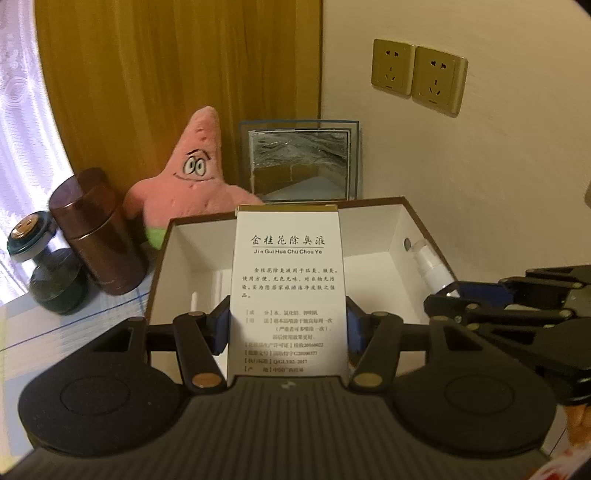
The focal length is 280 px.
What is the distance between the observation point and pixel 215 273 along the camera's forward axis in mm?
430

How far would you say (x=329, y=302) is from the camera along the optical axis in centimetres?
12.9

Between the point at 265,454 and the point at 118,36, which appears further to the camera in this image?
the point at 118,36

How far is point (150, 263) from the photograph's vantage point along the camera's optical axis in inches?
17.73

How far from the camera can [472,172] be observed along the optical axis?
32.1cm

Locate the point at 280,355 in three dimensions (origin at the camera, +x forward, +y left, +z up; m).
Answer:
(0.119, 0.004, -0.055)

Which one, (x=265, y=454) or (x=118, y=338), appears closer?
(x=265, y=454)

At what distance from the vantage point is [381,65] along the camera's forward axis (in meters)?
0.37

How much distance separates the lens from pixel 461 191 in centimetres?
35.0

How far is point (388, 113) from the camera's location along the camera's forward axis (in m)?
0.41

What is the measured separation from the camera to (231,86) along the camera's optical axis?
422 millimetres

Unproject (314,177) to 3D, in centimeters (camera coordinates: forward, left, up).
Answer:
(50.4, -4.9, 10.9)

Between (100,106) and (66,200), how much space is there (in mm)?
152

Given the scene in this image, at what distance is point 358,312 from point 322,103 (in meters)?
0.54

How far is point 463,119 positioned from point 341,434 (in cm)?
39.9

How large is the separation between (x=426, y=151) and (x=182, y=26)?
1.412 feet

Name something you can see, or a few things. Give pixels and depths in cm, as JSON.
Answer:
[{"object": "white carton", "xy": [288, 292], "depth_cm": 13.1}, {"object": "open box", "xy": [389, 237], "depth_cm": 42.9}]

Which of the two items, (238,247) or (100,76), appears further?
(100,76)
